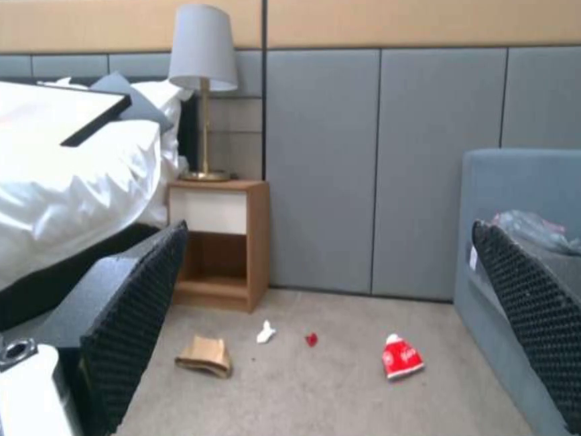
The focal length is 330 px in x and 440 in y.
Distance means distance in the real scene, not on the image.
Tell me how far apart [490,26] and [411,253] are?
2.694ft

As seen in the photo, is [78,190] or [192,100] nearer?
[78,190]

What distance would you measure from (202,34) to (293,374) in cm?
109.0

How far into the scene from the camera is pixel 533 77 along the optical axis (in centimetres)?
137.2

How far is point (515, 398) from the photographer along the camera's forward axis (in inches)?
35.62

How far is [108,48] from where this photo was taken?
176.1cm

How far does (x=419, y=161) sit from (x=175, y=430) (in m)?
1.267

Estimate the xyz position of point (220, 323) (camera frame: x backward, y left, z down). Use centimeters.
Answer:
(-136.5, 28.8, 32.9)

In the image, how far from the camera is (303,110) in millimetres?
1592

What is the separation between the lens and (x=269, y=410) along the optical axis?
89.8 centimetres

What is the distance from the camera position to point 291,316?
142.6cm

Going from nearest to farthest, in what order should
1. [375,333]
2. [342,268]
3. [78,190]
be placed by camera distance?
1. [78,190]
2. [375,333]
3. [342,268]

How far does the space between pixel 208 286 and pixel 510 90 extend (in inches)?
59.09

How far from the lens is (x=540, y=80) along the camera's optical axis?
136.8 centimetres

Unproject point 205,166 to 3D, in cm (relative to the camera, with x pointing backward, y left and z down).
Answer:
(-155.8, 39.9, -18.2)

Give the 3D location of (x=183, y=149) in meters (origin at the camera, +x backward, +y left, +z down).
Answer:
(-1.691, 0.540, -0.261)

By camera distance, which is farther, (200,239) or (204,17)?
(200,239)

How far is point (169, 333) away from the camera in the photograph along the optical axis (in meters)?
1.290

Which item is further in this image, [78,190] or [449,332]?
[449,332]

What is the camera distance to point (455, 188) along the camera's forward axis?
1482 millimetres

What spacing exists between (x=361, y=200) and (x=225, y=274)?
733 mm

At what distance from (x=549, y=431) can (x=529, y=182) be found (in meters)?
0.798

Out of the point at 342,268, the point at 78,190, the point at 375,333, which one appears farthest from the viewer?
the point at 342,268
